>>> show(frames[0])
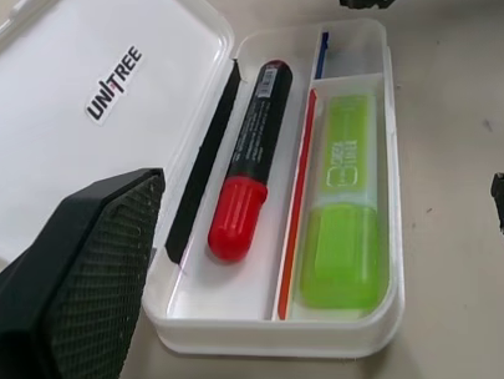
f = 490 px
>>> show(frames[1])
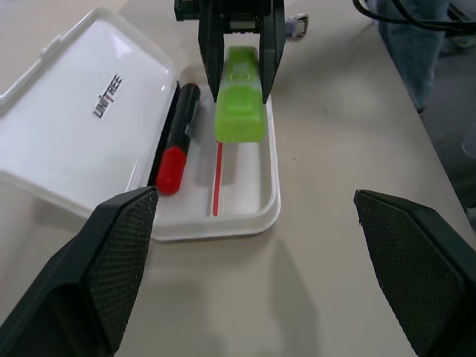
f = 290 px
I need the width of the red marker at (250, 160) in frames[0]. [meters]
0.017 m.
